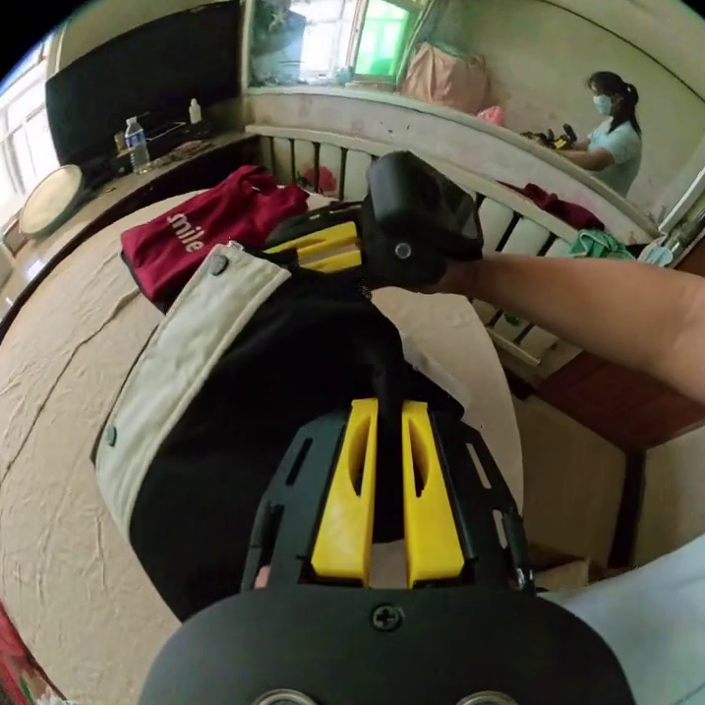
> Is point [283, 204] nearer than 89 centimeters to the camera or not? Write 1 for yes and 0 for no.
1
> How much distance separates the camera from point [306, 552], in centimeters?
Roughly 5.7 centimeters
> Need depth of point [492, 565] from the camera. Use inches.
Roughly 1.9 inches
